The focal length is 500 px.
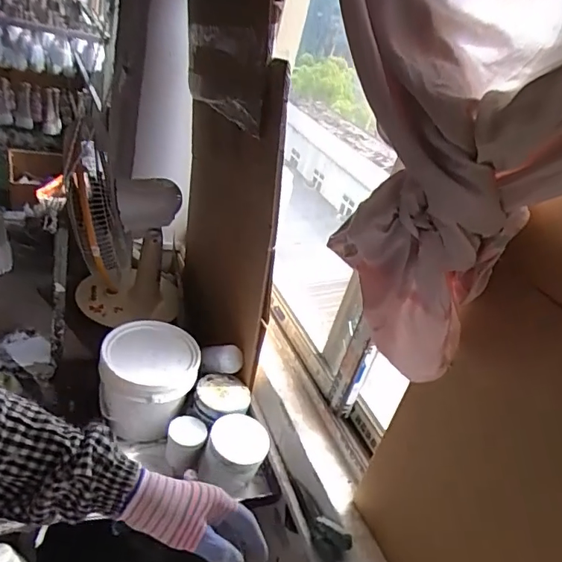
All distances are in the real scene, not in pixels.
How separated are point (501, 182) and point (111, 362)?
75.9 centimetres

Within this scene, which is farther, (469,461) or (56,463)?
(469,461)

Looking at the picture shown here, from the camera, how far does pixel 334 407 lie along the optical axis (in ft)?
3.222

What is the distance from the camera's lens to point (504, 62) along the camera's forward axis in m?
0.491

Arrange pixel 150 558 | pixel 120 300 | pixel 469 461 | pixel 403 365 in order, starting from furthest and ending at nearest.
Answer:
pixel 120 300
pixel 150 558
pixel 469 461
pixel 403 365

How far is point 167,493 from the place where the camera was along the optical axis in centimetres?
49.1

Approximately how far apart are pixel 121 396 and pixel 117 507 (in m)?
0.524

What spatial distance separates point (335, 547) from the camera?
0.816 metres

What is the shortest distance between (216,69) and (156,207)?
1.079 ft

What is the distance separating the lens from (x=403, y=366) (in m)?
0.580

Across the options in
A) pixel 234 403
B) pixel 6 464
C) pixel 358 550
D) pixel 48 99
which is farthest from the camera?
pixel 48 99

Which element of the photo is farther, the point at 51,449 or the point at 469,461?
the point at 469,461

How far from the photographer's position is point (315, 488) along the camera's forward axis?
0.906 metres

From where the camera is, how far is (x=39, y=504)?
17.28 inches

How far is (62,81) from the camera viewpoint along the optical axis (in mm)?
2263

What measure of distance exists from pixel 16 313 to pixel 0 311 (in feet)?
0.124

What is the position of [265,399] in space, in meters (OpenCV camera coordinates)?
(-0.033, 0.257, 1.082)

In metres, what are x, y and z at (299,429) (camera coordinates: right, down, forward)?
(0.036, 0.291, 0.980)

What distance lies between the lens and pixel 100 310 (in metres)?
1.243

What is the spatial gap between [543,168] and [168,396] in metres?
0.762

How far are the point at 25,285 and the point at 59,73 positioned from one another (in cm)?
141.9

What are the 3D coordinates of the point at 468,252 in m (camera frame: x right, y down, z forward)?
(0.199, -0.030, 0.531)
